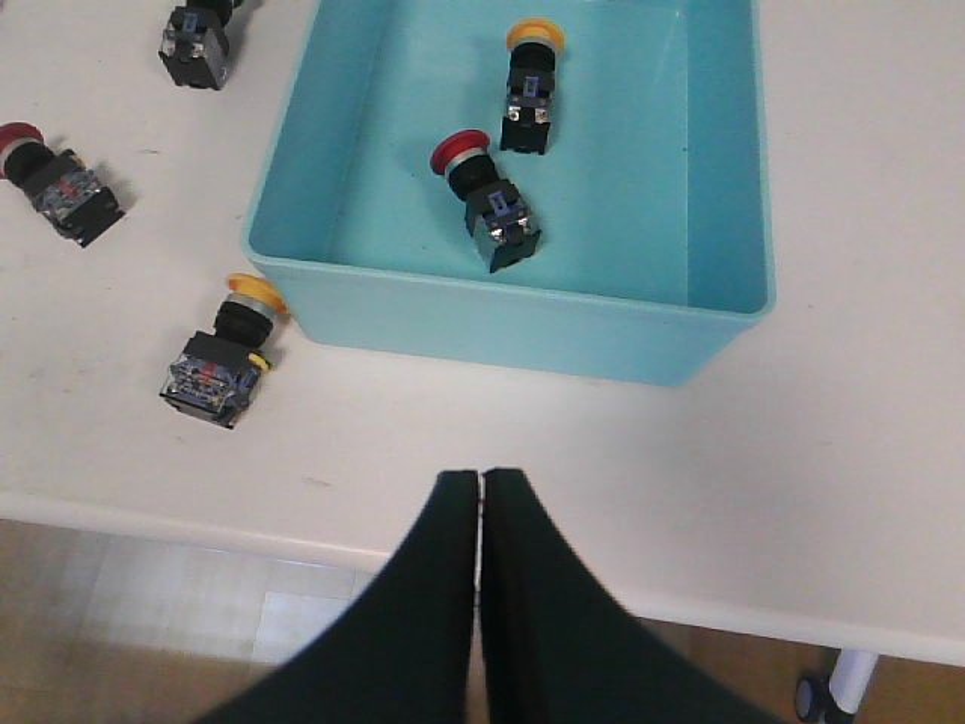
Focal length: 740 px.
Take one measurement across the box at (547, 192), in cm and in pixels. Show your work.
Actual span ~ 24.0 cm
Opposite edges: (257, 192), (765, 192)
Apparent span = 765 - 257 = 508 px
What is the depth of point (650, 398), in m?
0.42
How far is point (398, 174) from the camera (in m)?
0.48
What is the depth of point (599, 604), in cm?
7.7
